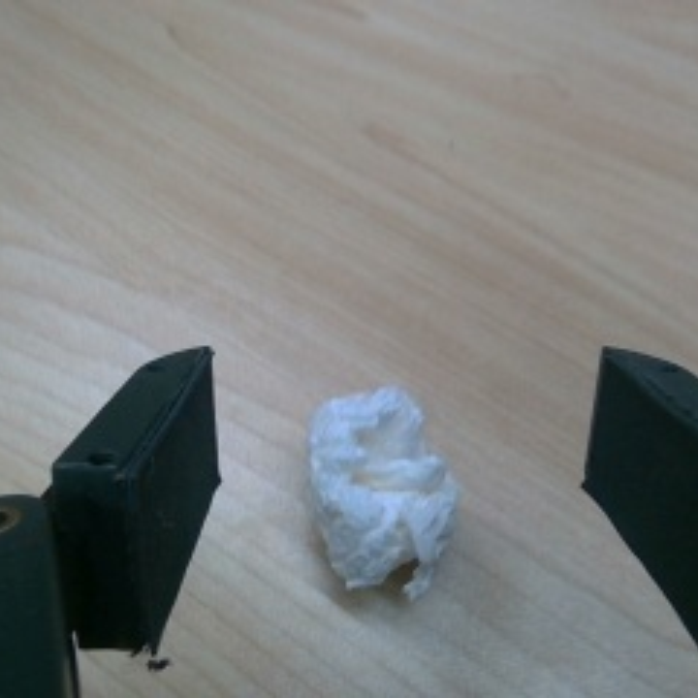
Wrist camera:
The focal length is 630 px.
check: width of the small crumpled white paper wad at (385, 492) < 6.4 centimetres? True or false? True
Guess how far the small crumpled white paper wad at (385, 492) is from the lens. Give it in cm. Around 12.7 centimetres.
